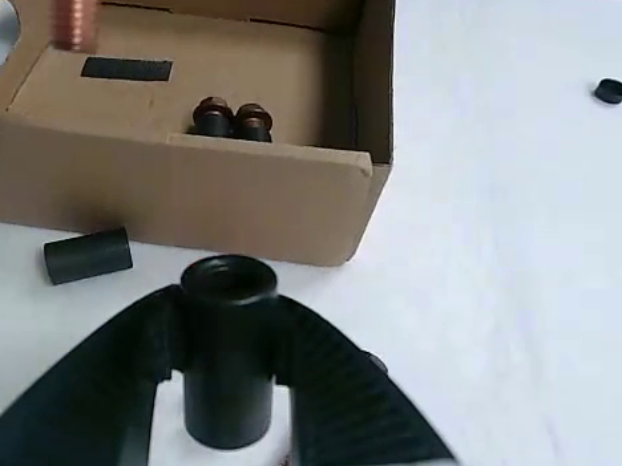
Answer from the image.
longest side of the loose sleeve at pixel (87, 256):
0.033 meters
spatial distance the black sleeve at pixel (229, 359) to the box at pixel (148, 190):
0.126 meters
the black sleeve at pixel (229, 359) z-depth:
0.123 meters
